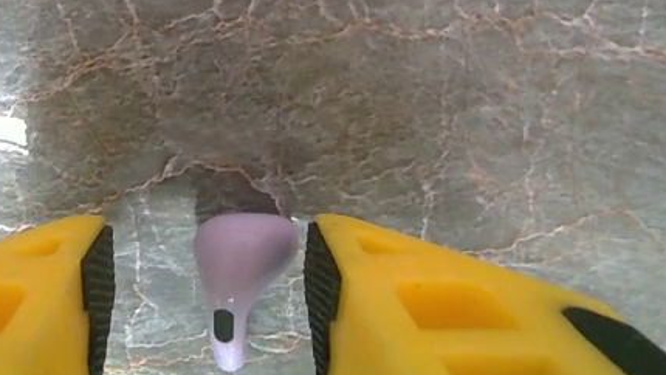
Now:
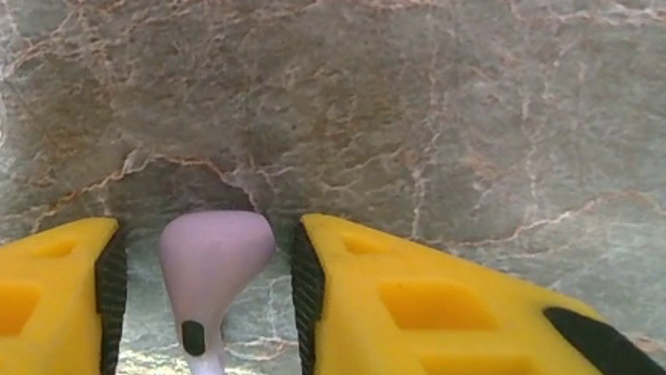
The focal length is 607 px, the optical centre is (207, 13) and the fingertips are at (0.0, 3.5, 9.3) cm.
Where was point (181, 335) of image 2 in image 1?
[212, 323]
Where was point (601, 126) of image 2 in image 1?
[593, 149]
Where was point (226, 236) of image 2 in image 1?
[254, 237]
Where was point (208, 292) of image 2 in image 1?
[236, 287]
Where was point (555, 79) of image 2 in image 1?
[553, 106]
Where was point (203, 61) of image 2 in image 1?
[241, 79]
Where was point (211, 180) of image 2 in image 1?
[242, 186]
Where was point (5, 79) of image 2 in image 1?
[64, 89]
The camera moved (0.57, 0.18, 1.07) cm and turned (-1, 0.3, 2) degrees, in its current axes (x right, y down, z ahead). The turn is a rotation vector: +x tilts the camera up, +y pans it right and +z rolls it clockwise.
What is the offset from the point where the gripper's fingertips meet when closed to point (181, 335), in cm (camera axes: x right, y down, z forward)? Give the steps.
Same point in image 1: (212, 323)
Lens distortion: small
With the camera's turn undone = (212, 323) rotated by (1, -0.3, -2) degrees = (219, 309)
Parallax in x = 219 − 181 = 38 px
Pixels from centre = 219 − 207 = 12 px
Depth = (focal length × move right − pixels from centre × move ahead) ÷ parallax = (607 × 0.57 − 12 × 1.07) ÷ 38 = (345.99 − 12.84) ÷ 38 = 333.15 ÷ 38 = 8.8 cm
Right of the camera = (x − centre x) × depth ÷ focal length = (181 − 207) × 8.8 ÷ 607 = -0.4 cm
Down from the camera = (y − centre y) × depth ÷ focal length = (335 − 13) × 8.8 ÷ 607 = 4.7 cm
From the fingertips = (right, down, depth) − fingertips = (-0.4, 4.7, 8.8) − (0.0, 3.5, 9.3) = (-0.4, 1.2, -0.5) cm
Between the fingers? yes
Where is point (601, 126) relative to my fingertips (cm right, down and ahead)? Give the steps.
Same point in image 1: (593, 149)
Lens distortion: small, but there's too little parallax to triangulate reliably
Depth by eye ≈ 8.6 cm
Right of the camera = (x − centre x) × depth ÷ focal length = (601 − 207) × 8.6 ÷ 607 = 5.6 cm
Down from the camera = (y − centre y) × depth ÷ focal length = (126 − 13) × 8.6 ÷ 607 = 1.6 cm
From the fingertips = (right, down, depth) − fingertips = (5.6, 1.6, 8.6) − (0.0, 3.5, 9.3) = (5.6, -1.9, -0.7) cm
Between the fingers? no
